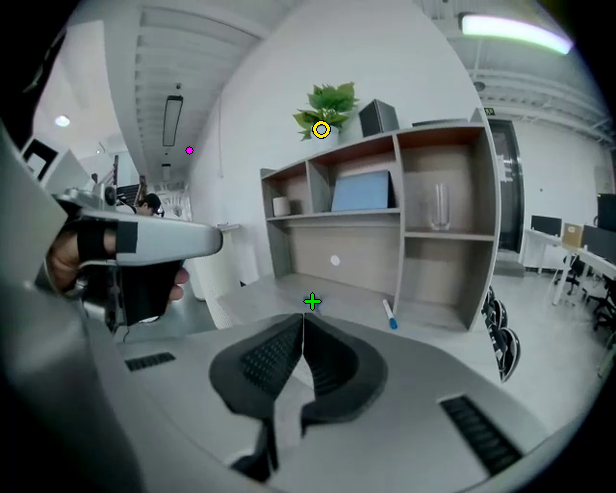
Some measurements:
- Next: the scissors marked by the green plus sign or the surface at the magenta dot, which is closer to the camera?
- Should be the scissors marked by the green plus sign.
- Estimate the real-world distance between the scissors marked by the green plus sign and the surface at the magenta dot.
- It comes to 3984 mm.
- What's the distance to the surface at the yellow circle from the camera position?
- It's about 431 mm away.
